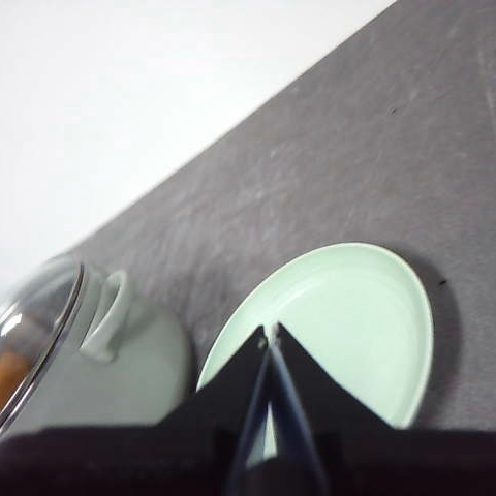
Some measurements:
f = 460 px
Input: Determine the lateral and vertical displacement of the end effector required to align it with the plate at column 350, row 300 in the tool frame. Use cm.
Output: It's 6.1 centimeters right and 9.3 centimeters down.
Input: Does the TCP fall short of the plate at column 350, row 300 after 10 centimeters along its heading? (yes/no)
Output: yes
